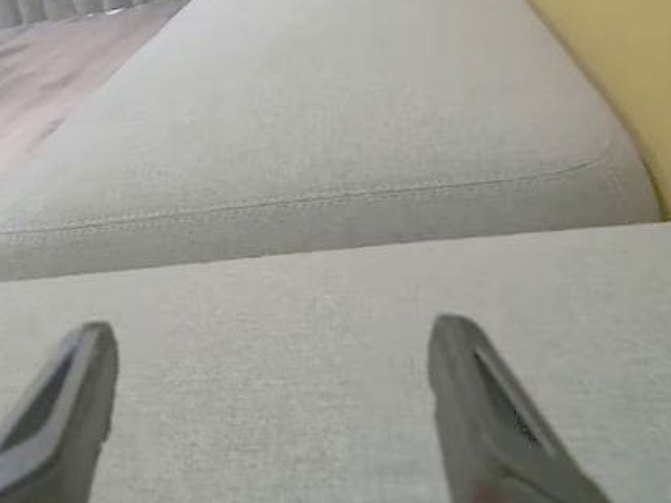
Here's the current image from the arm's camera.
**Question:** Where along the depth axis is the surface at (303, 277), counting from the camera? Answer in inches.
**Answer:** 15.3 inches

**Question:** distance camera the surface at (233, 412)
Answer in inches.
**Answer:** 11.1 inches

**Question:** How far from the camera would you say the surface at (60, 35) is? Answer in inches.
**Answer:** 132.9 inches

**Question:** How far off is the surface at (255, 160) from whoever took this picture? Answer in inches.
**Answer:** 24.1 inches

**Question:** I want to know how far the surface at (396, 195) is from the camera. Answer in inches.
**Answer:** 22.5 inches

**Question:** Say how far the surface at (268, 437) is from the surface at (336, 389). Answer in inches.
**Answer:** 1.3 inches

